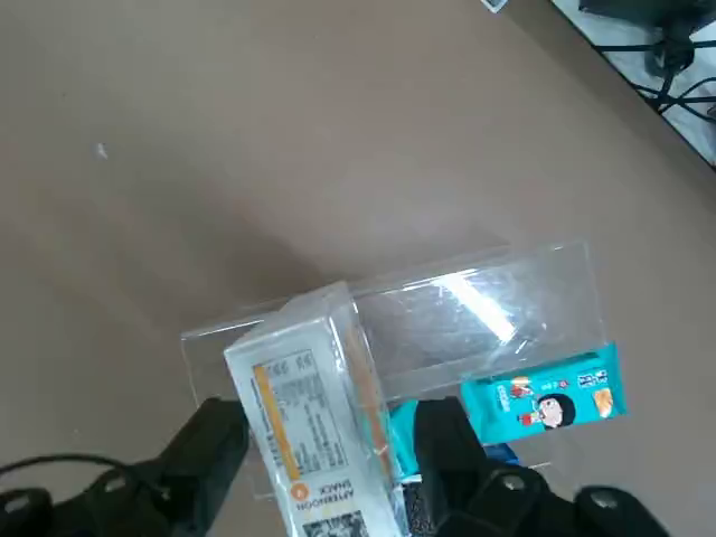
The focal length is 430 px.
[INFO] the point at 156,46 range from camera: 0.424 m
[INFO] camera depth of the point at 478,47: 0.429 m
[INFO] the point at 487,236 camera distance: 0.442 m
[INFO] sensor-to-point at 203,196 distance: 0.435 m
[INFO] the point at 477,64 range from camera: 0.430 m
